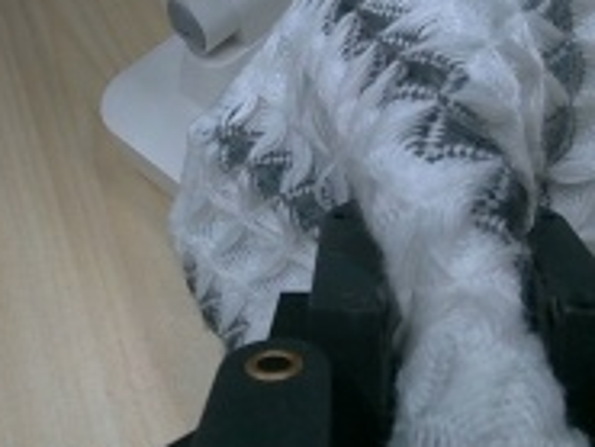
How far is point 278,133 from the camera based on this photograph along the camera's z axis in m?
0.12

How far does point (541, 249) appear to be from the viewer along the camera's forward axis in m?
0.09

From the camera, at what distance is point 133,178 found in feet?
0.65

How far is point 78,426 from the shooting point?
0.517 feet

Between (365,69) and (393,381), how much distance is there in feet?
0.15

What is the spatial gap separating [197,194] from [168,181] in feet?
0.17

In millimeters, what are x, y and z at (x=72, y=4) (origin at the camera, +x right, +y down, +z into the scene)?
(-76, -75, 247)

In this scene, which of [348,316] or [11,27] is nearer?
[348,316]

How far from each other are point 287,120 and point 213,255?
0.104ft

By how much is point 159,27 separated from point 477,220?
0.576 ft

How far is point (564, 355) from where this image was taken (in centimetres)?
7.5

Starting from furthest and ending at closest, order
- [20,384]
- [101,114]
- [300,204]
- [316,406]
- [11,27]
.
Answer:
[11,27], [101,114], [20,384], [300,204], [316,406]

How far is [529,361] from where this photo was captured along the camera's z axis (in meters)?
0.08

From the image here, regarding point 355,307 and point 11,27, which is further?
point 11,27

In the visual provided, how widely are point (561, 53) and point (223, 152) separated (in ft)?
0.21

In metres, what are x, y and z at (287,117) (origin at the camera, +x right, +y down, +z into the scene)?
(-0.001, -0.018, 0.120)

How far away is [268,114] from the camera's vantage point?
0.12 meters

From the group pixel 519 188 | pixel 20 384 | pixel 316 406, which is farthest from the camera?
pixel 20 384

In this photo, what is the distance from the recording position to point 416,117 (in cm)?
9.2

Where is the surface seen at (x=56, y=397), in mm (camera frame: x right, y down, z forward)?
(-53, 38, 163)

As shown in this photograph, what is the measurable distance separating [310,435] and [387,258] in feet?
0.10

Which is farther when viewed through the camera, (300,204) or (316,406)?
(300,204)

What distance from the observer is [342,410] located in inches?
3.15
